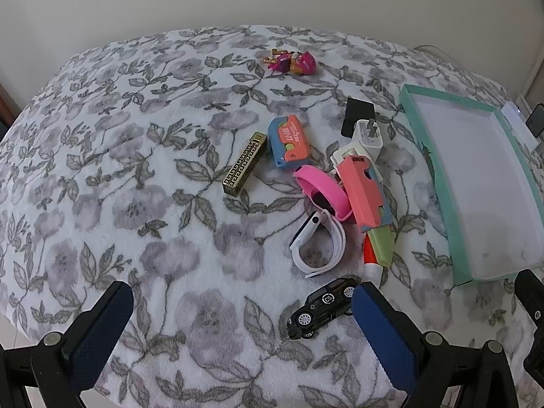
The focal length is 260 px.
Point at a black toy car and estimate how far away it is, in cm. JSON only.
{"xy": [327, 303], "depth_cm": 19.5}
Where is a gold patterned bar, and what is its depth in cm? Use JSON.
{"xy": [255, 149], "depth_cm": 28.8}
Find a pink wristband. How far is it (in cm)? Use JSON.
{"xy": [313, 181], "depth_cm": 22.7}
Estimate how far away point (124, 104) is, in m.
0.40
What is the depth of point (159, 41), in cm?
50.9
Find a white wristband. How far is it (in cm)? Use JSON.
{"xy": [322, 217], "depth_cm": 24.5}
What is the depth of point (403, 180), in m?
0.27
